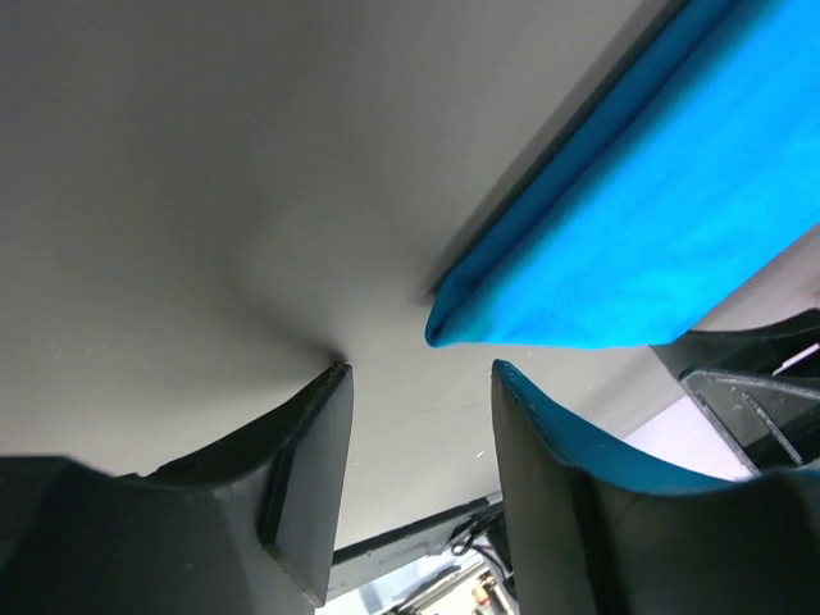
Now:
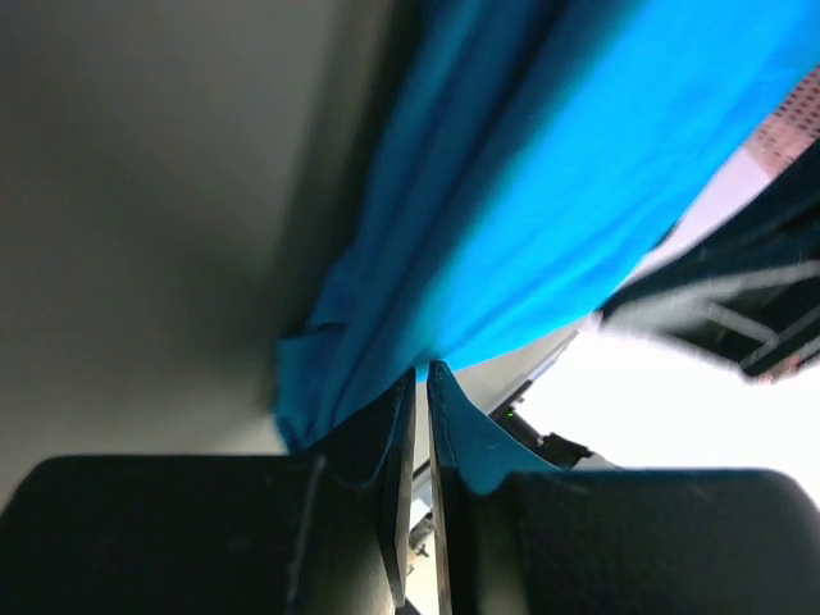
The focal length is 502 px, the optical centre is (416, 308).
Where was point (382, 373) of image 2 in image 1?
moved
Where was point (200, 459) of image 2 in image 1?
on the gripper
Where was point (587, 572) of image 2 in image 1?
on the gripper
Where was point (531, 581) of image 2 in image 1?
on the gripper
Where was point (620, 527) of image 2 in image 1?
on the gripper
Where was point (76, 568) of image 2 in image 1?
on the gripper
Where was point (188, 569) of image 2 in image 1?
on the gripper
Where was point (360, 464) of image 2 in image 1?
on the gripper
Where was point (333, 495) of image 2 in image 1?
on the gripper
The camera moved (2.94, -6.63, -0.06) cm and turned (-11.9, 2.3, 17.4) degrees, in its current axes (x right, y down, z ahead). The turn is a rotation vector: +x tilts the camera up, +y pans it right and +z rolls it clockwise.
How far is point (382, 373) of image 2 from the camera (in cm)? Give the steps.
Same point in image 1: it moved, so can't triangulate
Depth ≈ 13.8 cm
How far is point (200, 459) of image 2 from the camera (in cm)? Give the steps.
Same point in image 1: it moves with the camera, so can't triangulate
Depth ≈ 3.5 cm
